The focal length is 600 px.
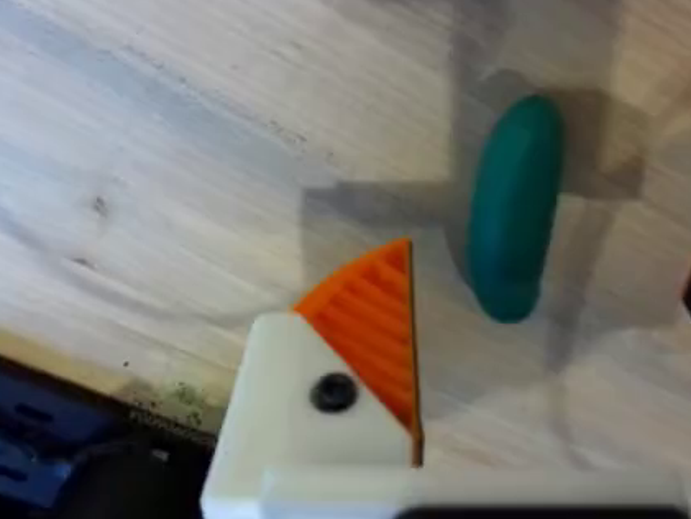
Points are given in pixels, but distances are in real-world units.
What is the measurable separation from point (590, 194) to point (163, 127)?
6.50 inches

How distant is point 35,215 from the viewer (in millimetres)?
244

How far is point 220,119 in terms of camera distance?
224 millimetres

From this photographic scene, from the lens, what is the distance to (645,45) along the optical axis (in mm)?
205

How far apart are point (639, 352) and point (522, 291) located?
86mm

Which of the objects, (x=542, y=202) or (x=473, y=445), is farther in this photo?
(x=473, y=445)

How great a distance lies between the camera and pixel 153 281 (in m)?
0.255

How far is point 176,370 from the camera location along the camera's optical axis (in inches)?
10.81

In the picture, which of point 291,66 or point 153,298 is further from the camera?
point 153,298

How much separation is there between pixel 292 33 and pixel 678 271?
0.184 metres

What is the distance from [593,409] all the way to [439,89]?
17.0 centimetres

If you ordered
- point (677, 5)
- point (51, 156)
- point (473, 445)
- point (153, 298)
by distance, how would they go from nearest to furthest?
point (677, 5)
point (51, 156)
point (153, 298)
point (473, 445)

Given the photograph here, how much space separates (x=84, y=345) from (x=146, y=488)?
0.066m

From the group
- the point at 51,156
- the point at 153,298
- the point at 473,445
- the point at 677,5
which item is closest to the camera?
the point at 677,5

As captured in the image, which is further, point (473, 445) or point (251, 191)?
point (473, 445)

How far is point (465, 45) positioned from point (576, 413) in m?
0.179

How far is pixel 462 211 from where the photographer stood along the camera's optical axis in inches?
9.27

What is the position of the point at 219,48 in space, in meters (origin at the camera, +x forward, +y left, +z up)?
(0.213, 0.043, 0.073)

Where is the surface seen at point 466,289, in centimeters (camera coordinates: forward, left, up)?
(25.1, -5.2, -1.3)

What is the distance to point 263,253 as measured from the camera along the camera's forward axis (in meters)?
0.247

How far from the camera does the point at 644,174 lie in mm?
226

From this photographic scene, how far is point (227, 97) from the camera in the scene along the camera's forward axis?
0.723 feet

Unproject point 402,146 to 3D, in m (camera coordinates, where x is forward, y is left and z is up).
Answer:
(0.225, -0.022, 0.043)
